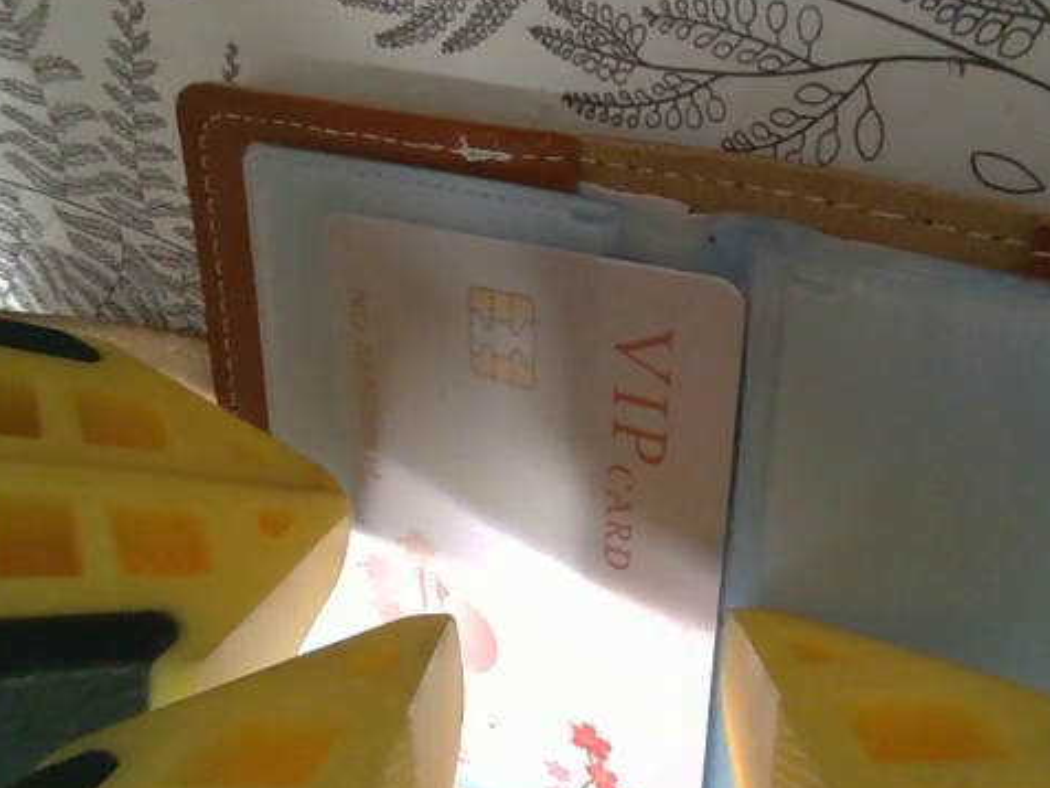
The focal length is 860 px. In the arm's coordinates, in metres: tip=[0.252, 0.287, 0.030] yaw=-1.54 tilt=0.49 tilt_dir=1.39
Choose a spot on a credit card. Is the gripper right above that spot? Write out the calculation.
Credit card: at (532, 431)
Spot straight below the gripper: (631, 597)
Error right in the image: about -0.012 m
Error up in the image: about 0.019 m
Image right, in the arm's axes = (cos(yaw), sin(yaw)) = (cos(-1.54), sin(-1.54)) = (0.031, -1.000)
Image up, in the arm's axes = (-sin(yaw), cos(yaw)) = (1.000, 0.031)
Move = error right * image right + error up * image up = -0.012 * (0.031, -1.000) + 0.019 * (1.000, 0.031) = (0.019, 0.013) m
Goal = tip + move = (0.252, 0.287) + (0.019, 0.013) = (0.271, 0.300) m
Distance to move = sqrt(0.019^2 + 0.013^2) = 0.023 m
Lined up (within 0.02 m)? 0.023 >= 0.02, so no
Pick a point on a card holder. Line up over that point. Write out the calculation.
Card holder: at (219, 235)
Spot straight below the gripper: (631, 597)
Error right in the image: about -0.061 m
Error up in the image: about 0.038 m
Image right, in the arm's axes = (cos(yaw), sin(yaw)) = (cos(-1.54), sin(-1.54)) = (0.031, -1.000)
Image up, in the arm's axes = (-sin(yaw), cos(yaw)) = (1.000, 0.031)
Move = error right * image right + error up * image up = -0.061 * (0.031, -1.000) + 0.038 * (1.000, 0.031) = (0.036, 0.062) m
Goal = tip + move = (0.252, 0.287) + (0.036, 0.062) = (0.288, 0.349) m
Distance to move = sqrt(0.036^2 + 0.062^2) = 0.072 m
Already lined up (within 0.02 m)? 0.072 >= 0.02, so no
